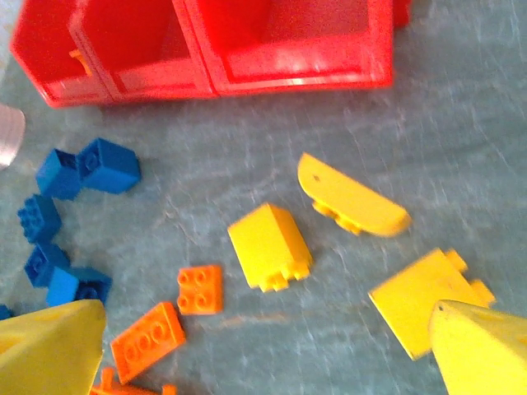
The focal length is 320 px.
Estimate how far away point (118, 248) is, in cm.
29.2
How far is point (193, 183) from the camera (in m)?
0.26
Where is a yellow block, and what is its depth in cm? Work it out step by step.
Position in the image: (405, 300)
Endpoints: (390, 328), (464, 278)
Size in the image = √((464 − 390)² + (328 − 278)²) = 89 px
Actual size ≈ 3.8 cm
Distance = focal length × actual size ÷ size in the image = 320 × 3.8 ÷ 89 = 13.7 cm
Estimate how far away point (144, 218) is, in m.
0.28
